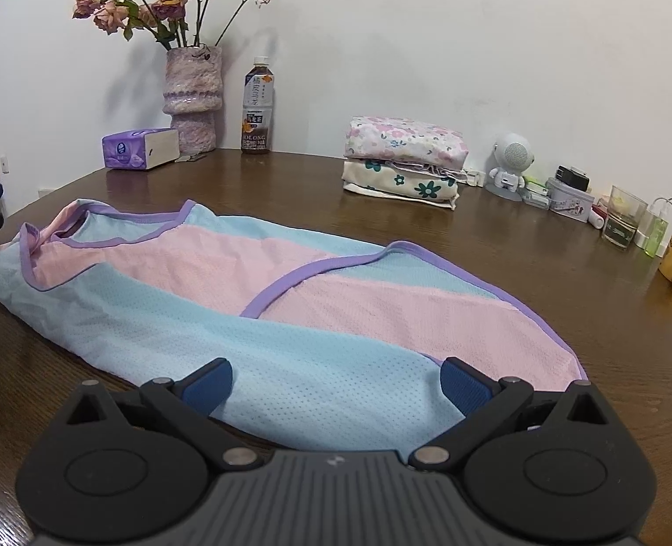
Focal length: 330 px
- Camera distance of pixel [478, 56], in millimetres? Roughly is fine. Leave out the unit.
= 517
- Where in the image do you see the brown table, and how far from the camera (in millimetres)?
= [535, 265], 334 mm
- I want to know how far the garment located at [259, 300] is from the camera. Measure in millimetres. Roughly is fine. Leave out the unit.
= 224
